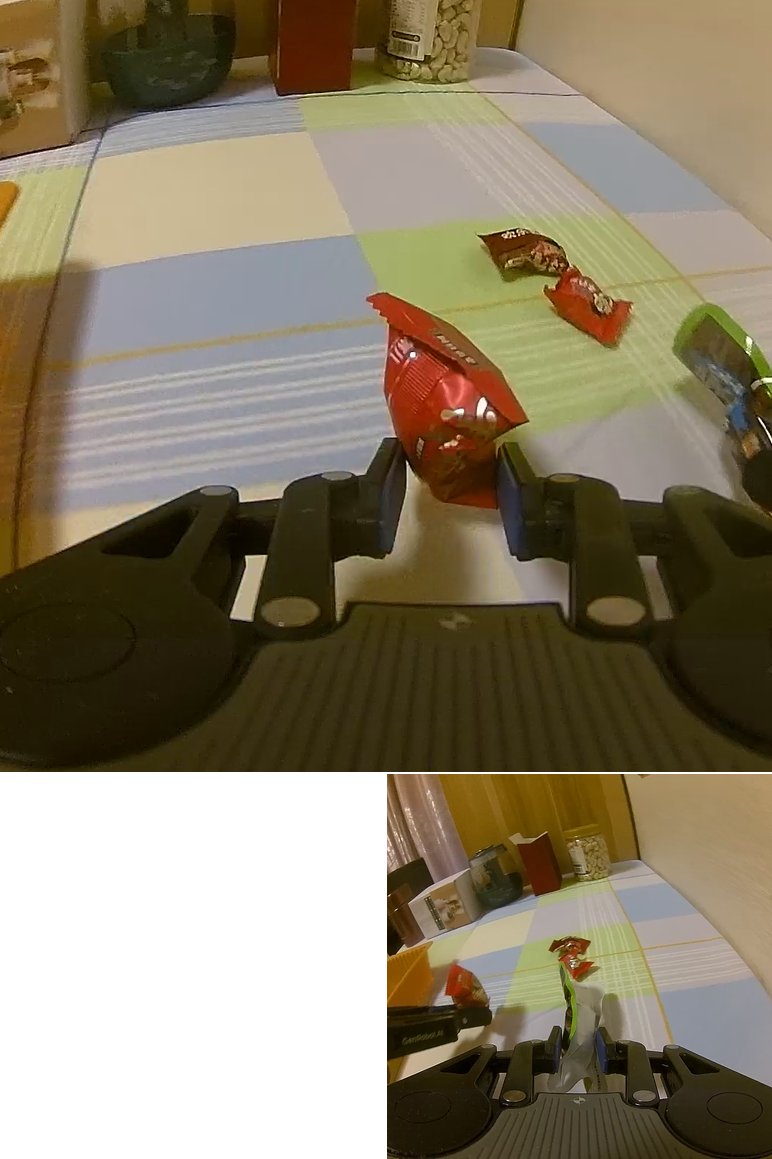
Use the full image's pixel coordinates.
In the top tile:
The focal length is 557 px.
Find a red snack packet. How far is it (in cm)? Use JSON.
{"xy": [443, 401], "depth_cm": 13.2}
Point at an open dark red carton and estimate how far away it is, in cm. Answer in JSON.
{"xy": [316, 5], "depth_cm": 39.6}
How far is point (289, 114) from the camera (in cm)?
41.4
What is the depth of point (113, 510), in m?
0.16
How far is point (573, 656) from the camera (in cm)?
5.3
